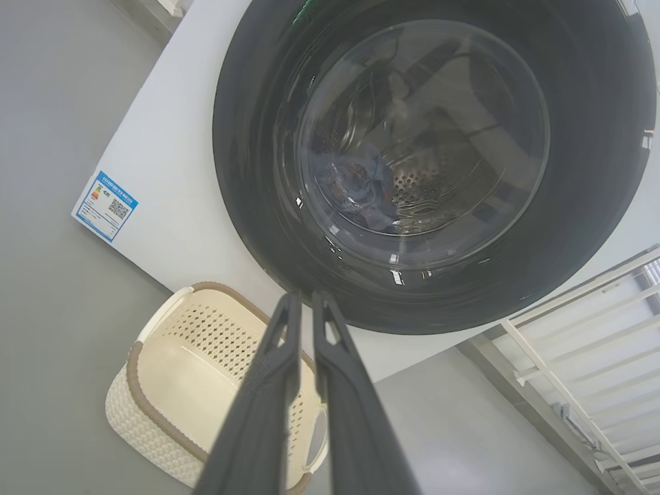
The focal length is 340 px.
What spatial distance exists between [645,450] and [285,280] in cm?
250.1

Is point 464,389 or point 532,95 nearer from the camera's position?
point 532,95

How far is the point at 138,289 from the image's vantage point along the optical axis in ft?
1.82

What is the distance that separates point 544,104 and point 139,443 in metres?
0.60

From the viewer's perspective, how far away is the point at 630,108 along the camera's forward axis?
32.9 centimetres

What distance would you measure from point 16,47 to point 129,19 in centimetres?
49.7

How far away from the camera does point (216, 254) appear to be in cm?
52.1

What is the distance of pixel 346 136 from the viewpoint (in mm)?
447

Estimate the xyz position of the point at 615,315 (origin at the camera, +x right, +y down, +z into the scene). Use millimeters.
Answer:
(1294, 307, 1511)

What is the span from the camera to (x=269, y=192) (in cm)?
43.1

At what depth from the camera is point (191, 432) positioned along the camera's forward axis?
1.582 ft

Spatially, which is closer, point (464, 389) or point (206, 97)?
point (206, 97)

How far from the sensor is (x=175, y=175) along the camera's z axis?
460 mm

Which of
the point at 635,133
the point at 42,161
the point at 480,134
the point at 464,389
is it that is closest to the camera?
the point at 635,133

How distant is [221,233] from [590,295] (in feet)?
5.46

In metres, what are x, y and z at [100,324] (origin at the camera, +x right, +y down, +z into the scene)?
(-0.343, 0.115, 0.476)

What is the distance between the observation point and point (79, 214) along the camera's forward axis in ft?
1.68

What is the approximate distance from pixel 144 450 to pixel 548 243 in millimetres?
559

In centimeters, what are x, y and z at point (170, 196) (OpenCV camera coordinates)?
(-23.0, -7.4, 47.7)

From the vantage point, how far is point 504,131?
40.3cm

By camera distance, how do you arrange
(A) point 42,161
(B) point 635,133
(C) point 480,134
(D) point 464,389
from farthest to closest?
(D) point 464,389, (A) point 42,161, (C) point 480,134, (B) point 635,133

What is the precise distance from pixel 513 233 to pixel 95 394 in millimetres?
584

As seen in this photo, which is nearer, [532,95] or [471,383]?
[532,95]
